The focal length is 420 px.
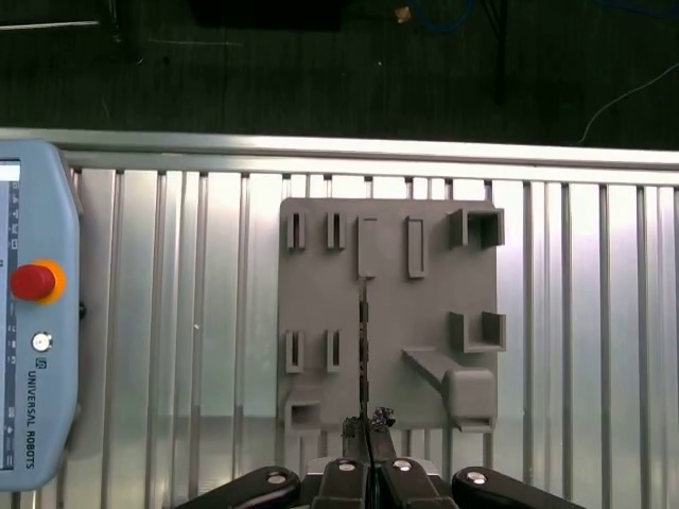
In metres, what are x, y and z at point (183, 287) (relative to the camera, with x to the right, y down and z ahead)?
(-0.146, 0.026, 0.395)

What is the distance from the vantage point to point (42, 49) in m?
1.206

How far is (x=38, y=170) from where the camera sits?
0.352 meters

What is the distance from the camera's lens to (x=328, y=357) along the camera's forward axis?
369mm

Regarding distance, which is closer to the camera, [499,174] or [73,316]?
[73,316]

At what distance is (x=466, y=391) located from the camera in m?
0.258

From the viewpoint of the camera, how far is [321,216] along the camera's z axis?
39.8 centimetres

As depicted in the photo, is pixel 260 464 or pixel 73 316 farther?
pixel 260 464

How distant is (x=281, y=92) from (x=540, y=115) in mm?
792

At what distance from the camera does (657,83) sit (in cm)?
132.2

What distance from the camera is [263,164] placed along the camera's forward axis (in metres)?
0.404

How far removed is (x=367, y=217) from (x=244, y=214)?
117 millimetres

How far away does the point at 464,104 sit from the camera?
1.265 m

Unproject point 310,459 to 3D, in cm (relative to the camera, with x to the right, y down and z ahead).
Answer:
(-2.6, 18.7, 39.3)

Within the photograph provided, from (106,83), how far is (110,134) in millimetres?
1015

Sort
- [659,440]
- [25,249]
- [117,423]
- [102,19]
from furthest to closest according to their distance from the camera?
[102,19], [659,440], [117,423], [25,249]

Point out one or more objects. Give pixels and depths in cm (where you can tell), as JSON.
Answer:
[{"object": "teach pendant", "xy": [31, 318], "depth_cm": 34.7}, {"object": "ram", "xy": [364, 340]}, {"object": "fixture plate", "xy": [425, 318], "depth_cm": 39.8}]

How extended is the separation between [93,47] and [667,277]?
145.9 centimetres
